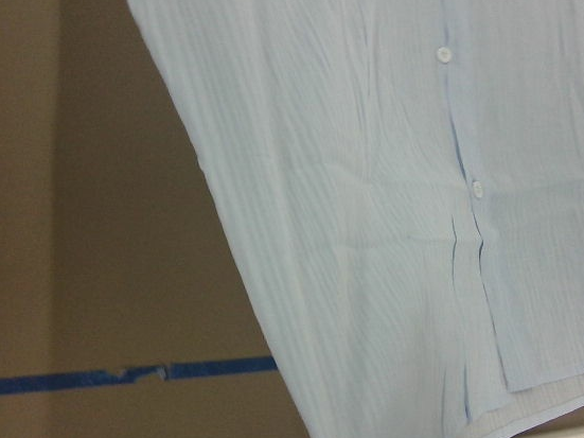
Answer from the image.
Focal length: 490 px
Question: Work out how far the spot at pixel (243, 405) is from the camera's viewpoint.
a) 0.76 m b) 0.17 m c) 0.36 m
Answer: c

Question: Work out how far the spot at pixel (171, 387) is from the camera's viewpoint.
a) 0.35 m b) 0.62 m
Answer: a

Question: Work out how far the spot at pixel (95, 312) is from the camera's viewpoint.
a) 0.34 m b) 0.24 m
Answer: a

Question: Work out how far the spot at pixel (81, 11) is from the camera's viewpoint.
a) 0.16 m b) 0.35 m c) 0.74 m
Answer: b

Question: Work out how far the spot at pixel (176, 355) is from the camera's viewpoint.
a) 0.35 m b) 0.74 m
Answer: a

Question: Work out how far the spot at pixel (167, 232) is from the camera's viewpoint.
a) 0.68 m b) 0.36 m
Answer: b

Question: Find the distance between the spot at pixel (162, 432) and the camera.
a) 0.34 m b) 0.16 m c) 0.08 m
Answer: a

